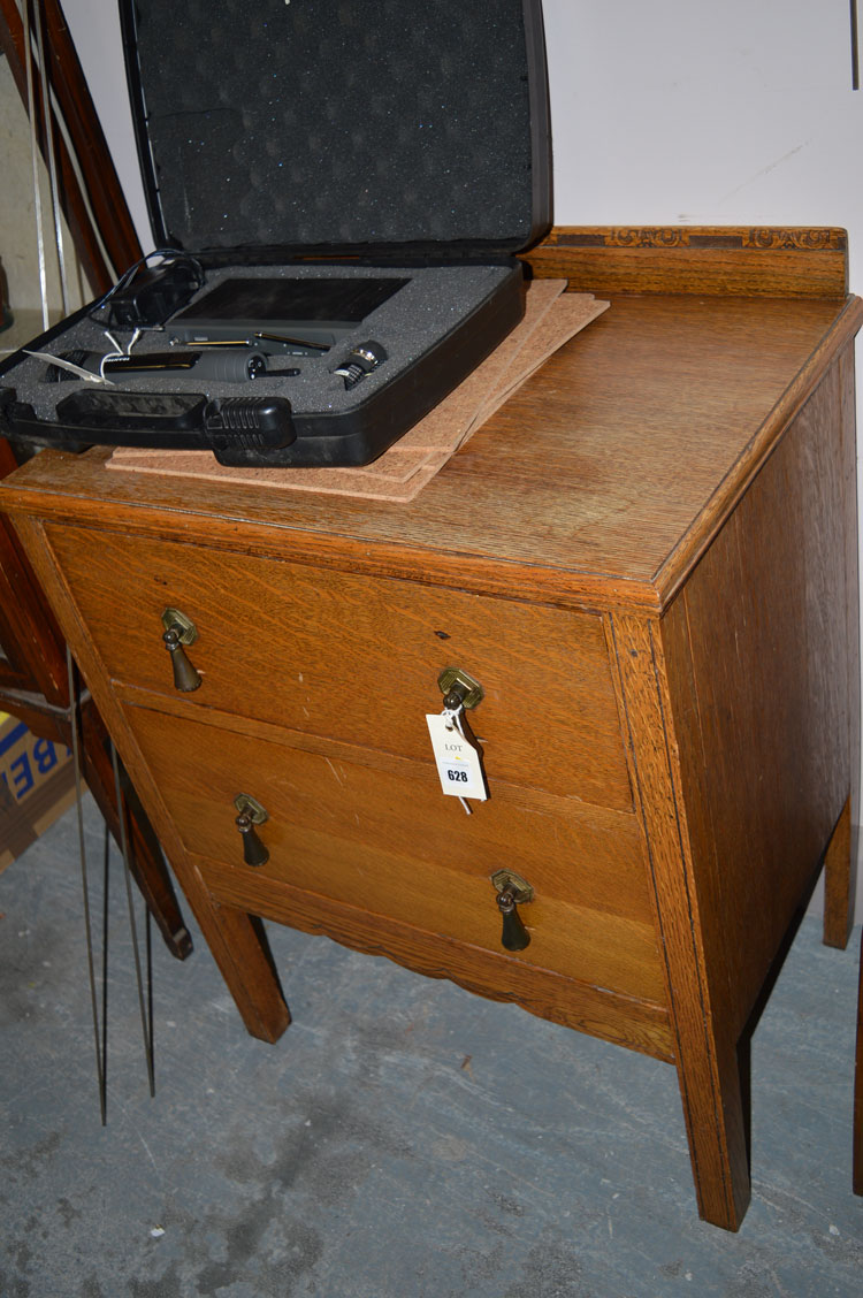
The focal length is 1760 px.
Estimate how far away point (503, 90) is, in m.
1.502
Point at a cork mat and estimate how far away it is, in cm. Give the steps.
Location: (424, 435)
Endpoints: (108, 466), (606, 306)
Span in the image = sqrt((606 - 108)**2 + (466 - 306)**2) = 523 px
Physical span ~ 43.4 cm
Depth = focal length * physical span / span in the image = 1760 * 43.4 / 523 = 146.0 cm
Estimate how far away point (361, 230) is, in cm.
162.0
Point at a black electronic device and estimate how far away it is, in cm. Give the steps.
Location: (283, 312)
Endpoints: (172, 322), (407, 281)
Span in the image = sqrt((407 - 172)**2 + (322 - 281)**2) = 239 px
Physical span ~ 21.2 cm
Depth = focal length * physical span / span in the image = 1760 * 21.2 / 239 = 156.1 cm
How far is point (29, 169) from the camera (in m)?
1.853
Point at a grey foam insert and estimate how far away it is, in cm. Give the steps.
Location: (314, 379)
Endpoints: (18, 391), (509, 274)
Span in the image = sqrt((509 - 18)**2 + (391 - 274)**2) = 505 px
Physical span ~ 42.9 cm
Depth = focal length * physical span / span in the image = 1760 * 42.9 / 505 = 149.5 cm
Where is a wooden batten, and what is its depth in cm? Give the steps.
Location: (697, 260)
Endpoints: (528, 257), (845, 262)
Span in the image = sqrt((845 - 528)**2 + (262 - 257)**2) = 317 px
Physical span ~ 28.8 cm
Depth = focal length * physical span / span in the image = 1760 * 28.8 / 317 = 159.9 cm
